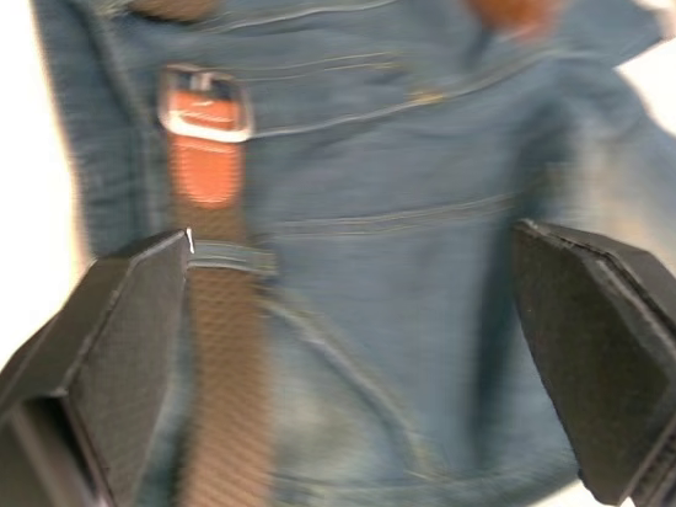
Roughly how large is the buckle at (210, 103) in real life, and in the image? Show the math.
Real size ≈ 4.5 cm
Edges: (160, 95), (252, 111)
Size in pixels = √((252 − 160)² + (111 − 95)²) = 93 px
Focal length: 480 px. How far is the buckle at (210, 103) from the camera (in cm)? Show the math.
Distance from the camera = focal length × real size ÷ size in pixels = 480 × 4.5 ÷ 93 = 23.2 cm
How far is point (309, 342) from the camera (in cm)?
21.4
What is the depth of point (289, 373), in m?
0.21
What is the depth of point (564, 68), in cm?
32.7
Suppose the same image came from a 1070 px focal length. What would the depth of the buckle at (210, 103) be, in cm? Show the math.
Distance from the camera = focal length × real size ÷ size in pixels = 1070 × 4.5 ÷ 93 = 51.8 cm
